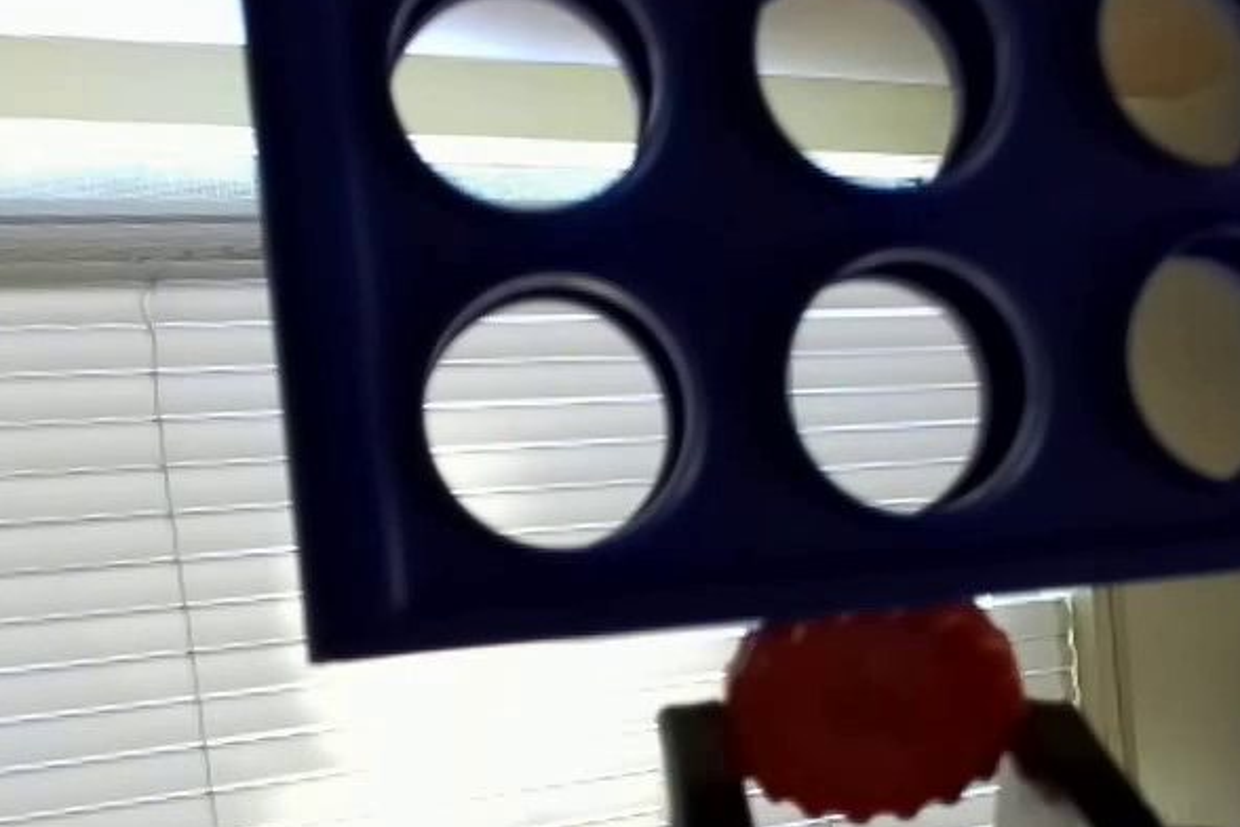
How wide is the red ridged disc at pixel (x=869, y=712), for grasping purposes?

2.1 cm

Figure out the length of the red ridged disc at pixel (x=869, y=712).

3.1 cm

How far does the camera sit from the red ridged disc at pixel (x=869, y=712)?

15.6 cm

